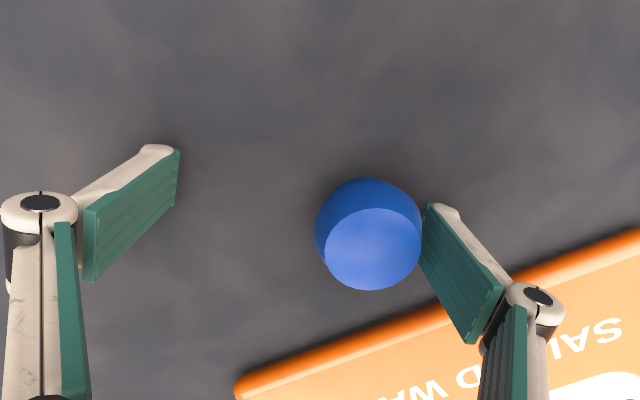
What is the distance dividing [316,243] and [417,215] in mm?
40

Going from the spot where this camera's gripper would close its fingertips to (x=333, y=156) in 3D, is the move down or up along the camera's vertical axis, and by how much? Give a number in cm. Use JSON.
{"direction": "up", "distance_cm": 2.2}

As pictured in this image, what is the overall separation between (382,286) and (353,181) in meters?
0.042

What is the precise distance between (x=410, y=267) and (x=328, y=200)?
40 mm

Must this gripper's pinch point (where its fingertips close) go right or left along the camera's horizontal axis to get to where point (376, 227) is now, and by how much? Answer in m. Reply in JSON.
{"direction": "right", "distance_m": 0.028}

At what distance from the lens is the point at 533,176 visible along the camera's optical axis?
0.179 metres

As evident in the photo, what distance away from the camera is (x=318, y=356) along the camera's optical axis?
20.6 cm

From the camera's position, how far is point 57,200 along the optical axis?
0.113m

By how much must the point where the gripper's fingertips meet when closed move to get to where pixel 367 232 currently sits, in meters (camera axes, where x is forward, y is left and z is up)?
(-0.019, -0.025, -0.007)

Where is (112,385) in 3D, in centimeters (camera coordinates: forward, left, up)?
(22.3, 10.8, -9.6)

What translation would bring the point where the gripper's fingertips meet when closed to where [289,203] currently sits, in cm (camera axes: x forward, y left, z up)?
(0.9, 0.5, 0.3)

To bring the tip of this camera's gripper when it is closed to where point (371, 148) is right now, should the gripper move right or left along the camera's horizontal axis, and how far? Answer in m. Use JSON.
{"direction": "right", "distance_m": 0.028}

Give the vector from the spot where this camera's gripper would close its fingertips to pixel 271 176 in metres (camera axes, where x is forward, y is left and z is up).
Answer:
(0.003, 0.012, 0.014)

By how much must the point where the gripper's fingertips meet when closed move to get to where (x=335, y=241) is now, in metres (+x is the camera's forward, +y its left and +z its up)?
(-0.016, -0.013, -0.011)

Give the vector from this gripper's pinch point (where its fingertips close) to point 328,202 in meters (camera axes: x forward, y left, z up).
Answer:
(-0.008, -0.011, 0.004)

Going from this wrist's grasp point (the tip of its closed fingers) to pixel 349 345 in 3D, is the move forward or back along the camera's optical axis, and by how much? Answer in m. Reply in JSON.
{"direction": "forward", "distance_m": 0.031}

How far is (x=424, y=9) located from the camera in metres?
0.150

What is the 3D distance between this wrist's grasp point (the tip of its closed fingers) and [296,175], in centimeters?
1.5

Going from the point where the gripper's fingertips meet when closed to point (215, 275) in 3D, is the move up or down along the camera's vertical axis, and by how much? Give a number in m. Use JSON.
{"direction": "down", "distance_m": 0.030}

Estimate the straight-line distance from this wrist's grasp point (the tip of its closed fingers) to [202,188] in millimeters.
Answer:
42
